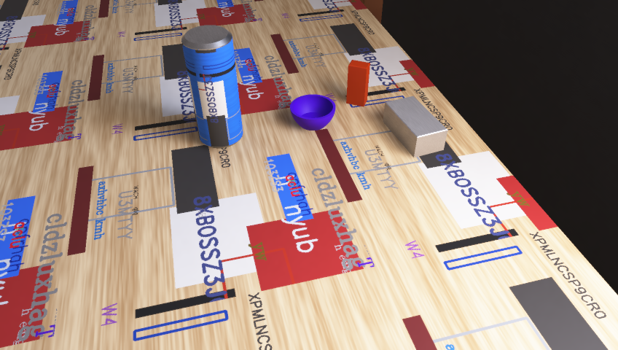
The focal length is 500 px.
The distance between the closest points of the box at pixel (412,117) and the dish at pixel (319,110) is 6.0 cm.
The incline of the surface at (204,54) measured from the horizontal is 90°.
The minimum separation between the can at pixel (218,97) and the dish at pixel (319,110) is 6.1 cm.
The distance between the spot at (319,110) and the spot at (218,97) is 14.8 cm.
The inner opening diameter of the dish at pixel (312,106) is 5.0 cm.
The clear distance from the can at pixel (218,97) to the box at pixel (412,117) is 17.6 cm.
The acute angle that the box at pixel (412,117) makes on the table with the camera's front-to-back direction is 21°.
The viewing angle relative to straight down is 49°.
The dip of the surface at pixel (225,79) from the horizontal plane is 90°.
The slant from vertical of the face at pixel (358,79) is 0°.
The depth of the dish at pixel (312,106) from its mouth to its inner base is 2.0 cm.
